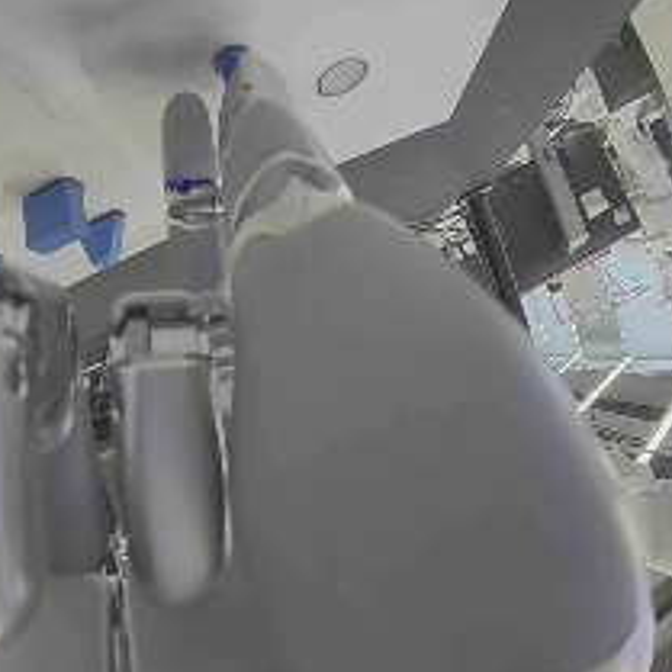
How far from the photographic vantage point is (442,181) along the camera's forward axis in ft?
1.409

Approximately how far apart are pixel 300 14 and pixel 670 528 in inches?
20.91

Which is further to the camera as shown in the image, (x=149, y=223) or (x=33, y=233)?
(x=149, y=223)

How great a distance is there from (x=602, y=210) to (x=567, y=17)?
48.90 inches

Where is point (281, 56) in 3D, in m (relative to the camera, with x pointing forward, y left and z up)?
(0.134, 0.019, 0.076)

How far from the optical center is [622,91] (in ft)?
6.347

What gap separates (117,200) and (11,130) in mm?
69

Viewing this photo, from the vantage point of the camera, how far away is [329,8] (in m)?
0.120

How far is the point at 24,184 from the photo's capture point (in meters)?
0.132

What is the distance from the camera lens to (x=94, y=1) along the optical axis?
0.084 metres

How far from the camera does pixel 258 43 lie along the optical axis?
4.84 inches

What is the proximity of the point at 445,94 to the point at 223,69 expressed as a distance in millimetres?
152

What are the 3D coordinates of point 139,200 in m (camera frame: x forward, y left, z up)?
(0.187, 0.093, 0.048)

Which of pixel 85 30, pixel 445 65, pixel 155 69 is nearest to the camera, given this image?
pixel 85 30

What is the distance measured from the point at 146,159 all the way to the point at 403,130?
157 mm

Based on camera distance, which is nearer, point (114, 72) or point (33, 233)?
point (114, 72)

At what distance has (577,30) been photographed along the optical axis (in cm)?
21.3

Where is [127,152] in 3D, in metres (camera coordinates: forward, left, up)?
(0.148, 0.081, 0.054)

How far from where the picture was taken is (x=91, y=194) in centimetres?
15.9

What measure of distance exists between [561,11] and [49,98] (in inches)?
9.38

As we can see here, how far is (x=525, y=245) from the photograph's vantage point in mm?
1273

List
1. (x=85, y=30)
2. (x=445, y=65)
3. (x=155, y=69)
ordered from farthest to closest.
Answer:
(x=445, y=65), (x=155, y=69), (x=85, y=30)

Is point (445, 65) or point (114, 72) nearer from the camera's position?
point (114, 72)
